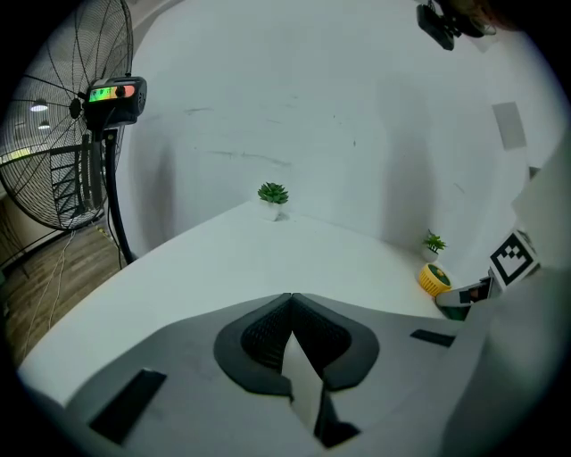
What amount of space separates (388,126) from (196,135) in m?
0.609

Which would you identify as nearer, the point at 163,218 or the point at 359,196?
the point at 359,196

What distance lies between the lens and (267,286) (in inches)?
5.58

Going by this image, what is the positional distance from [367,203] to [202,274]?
42.4 cm

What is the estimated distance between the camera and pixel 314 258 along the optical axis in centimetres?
21.6

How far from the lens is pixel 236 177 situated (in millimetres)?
395

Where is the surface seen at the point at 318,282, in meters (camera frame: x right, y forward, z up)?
(0.040, 0.168, -0.070)

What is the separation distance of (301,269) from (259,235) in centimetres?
10.0

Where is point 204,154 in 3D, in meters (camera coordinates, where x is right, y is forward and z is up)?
(-0.280, 0.381, 0.253)

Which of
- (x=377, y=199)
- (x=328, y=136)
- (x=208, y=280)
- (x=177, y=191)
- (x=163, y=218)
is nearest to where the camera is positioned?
(x=208, y=280)

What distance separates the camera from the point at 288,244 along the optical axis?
237 mm

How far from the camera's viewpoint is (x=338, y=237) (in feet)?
1.053

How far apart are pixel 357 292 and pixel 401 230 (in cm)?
36.1

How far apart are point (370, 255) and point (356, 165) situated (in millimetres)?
246

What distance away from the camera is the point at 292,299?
0.098m

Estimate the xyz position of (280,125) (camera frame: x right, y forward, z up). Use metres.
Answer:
(-0.020, 0.325, 0.293)

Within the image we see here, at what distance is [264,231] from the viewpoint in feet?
0.838

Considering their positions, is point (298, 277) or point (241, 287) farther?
point (298, 277)

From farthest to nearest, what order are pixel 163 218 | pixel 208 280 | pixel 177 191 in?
pixel 163 218
pixel 177 191
pixel 208 280

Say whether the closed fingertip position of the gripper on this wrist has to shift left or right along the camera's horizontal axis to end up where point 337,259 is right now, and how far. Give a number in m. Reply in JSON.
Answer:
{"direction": "right", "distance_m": 0.082}

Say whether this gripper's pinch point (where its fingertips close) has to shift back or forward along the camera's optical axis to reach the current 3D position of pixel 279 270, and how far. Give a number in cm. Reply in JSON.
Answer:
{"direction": "forward", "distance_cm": 6.3}

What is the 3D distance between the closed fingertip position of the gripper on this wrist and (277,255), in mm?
93

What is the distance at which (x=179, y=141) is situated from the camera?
371 millimetres

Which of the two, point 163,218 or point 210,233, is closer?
point 210,233

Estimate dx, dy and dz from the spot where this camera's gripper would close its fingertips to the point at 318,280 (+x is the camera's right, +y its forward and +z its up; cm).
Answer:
(3.4, 6.1, -1.5)

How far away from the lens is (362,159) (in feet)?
1.065

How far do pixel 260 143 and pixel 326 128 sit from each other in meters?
0.193
